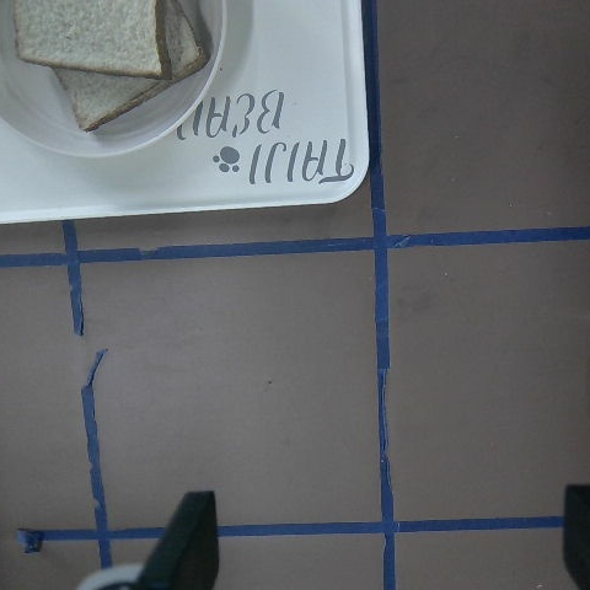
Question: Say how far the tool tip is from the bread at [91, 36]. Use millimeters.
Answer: 385 mm

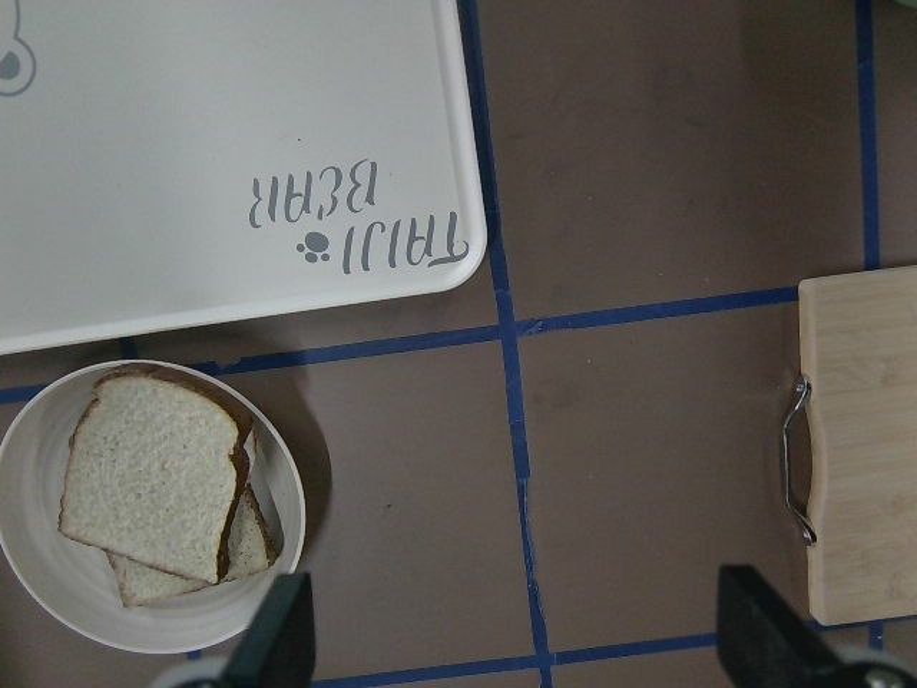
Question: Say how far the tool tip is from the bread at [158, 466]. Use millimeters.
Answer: 314 mm

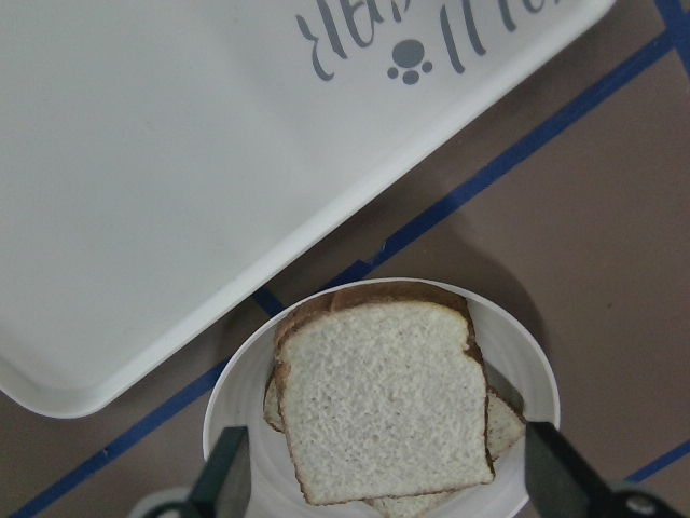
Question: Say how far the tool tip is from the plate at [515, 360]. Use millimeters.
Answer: 147 mm

